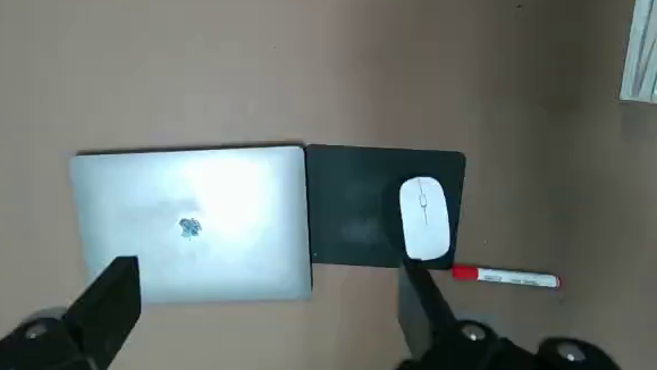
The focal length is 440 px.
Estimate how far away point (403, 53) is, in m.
0.544
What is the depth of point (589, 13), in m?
0.531
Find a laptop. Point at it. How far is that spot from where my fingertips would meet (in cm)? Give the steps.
Where the fingertips would meet: pixel (272, 262), depth ~ 15.6 cm
Laptop: pixel (211, 220), depth ~ 57.5 cm
Ahead = object depth - fingertip depth = 57.5 - 15.6 = 41.9 cm
Right of the fingertips ~ -10.2 cm
Down from the fingertips ~ 8.1 cm
Total distance = sqrt(ahead**2 + right**2 + down**2) = sqrt(41.9**2 + (-10.2)**2 + 8.1**2) = 43.9 cm
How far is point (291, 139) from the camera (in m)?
0.565
